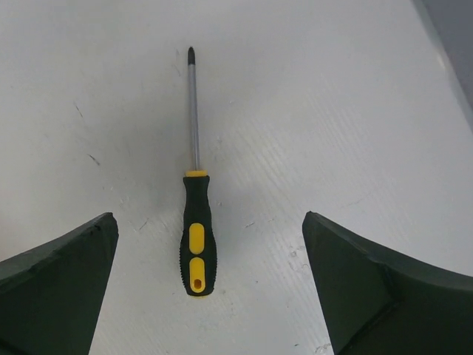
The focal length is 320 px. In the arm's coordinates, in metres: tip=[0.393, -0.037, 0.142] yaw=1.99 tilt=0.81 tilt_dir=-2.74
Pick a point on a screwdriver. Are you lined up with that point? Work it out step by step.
Screwdriver: pixel (196, 251)
Spot straight below the gripper: (210, 191)
Error right in the image ≈ -0.011 m
Error up in the image ≈ -0.043 m
Image right, in the arm's axes = (cos(yaw), sin(yaw)) = (cos(1.99), sin(1.99)) = (-0.407, 0.913)
Image up, in the arm's axes = (-sin(yaw), cos(yaw)) = (-0.913, -0.407)
Move = error right × image right + error up × image up = -0.011 × (-0.407, 0.913) + (-0.043) × (-0.913, -0.407) = (0.044, 0.007) m
Target = tip + move = (0.393, -0.037) + (0.044, 0.007) = (0.437, -0.030) m
Length of the move = √(0.044² + 0.007²) = 0.045 m
Lined up (within 0.02 m)? 0.045 ≥ 0.02, so no
